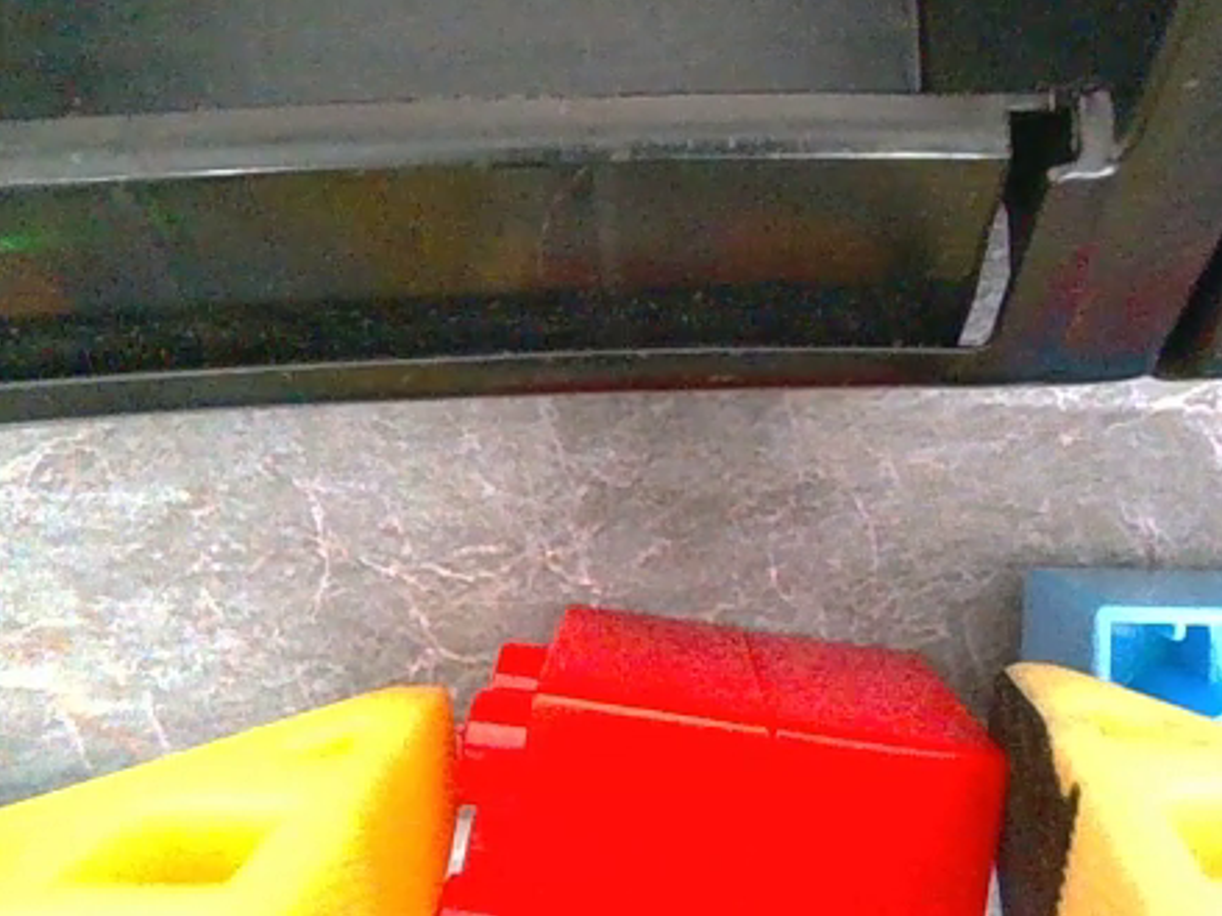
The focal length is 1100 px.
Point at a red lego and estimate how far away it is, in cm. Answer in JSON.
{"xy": [730, 811], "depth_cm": 8.2}
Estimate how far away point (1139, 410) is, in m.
0.12
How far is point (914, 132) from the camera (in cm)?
7.5
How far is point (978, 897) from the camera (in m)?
0.08
